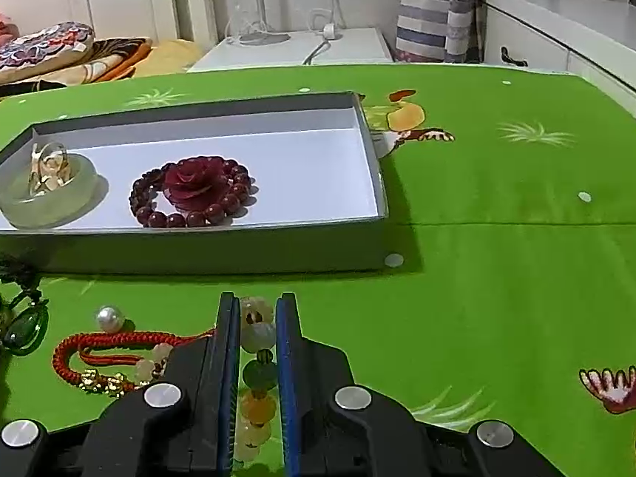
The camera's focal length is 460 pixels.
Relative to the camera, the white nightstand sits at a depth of 116.7 centimetres.
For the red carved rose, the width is 4.0 centimetres.
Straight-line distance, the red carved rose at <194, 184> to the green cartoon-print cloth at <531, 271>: 19.9 centimetres.
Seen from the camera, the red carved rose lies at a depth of 27.6 centimetres.
